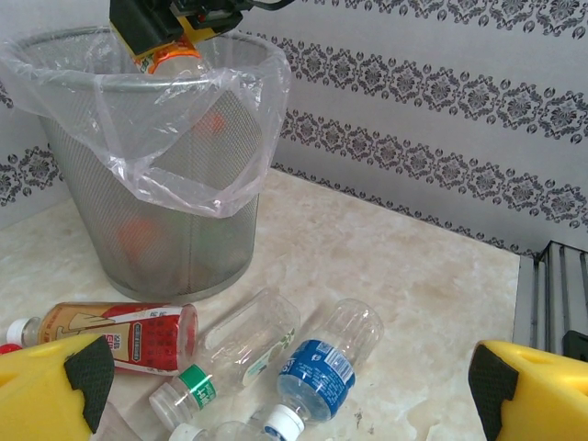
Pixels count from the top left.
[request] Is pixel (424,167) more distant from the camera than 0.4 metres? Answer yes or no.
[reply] Yes.
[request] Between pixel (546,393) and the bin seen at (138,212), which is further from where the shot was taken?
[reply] My answer is the bin seen at (138,212).
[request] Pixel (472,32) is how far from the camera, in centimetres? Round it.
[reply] Close to 53 centimetres.
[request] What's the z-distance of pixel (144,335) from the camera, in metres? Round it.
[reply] The depth is 0.34 metres.
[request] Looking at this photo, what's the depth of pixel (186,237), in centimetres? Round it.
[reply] Close to 39 centimetres.
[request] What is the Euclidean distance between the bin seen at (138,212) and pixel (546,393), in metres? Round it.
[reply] My estimate is 0.35 metres.
